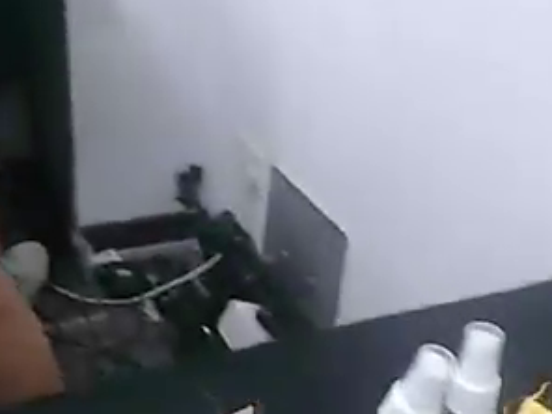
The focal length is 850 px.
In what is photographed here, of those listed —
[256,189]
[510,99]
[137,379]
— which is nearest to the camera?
[137,379]

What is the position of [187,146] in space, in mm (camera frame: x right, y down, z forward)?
(-197, -134, 1936)

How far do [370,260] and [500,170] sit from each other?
0.38 metres

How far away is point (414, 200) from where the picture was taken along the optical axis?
3.919 ft

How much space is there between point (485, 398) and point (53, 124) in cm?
155.2

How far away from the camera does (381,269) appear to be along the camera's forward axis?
131.9 cm

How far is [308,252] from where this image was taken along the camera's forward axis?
1558 mm

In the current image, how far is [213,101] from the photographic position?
1888 millimetres

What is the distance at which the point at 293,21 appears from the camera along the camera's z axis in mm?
1451

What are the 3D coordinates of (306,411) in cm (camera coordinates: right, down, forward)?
(1.9, 12.8, 52.3)

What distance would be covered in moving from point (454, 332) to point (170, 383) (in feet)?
0.69

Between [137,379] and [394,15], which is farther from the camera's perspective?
[394,15]

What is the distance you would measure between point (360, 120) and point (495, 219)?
13.06 inches

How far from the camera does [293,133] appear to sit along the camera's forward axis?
5.013 ft

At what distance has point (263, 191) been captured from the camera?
1.71m

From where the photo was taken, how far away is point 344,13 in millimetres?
1289

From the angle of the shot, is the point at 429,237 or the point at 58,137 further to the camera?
the point at 58,137

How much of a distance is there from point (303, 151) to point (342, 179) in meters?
0.15

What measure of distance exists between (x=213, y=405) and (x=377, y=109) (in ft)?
2.60

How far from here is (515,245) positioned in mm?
1003

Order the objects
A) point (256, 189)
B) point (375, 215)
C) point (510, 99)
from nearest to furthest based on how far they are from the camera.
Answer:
point (510, 99) < point (375, 215) < point (256, 189)

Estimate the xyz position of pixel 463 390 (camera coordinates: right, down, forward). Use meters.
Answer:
(0.088, 0.086, 0.388)

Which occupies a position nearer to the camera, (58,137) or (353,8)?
(353,8)
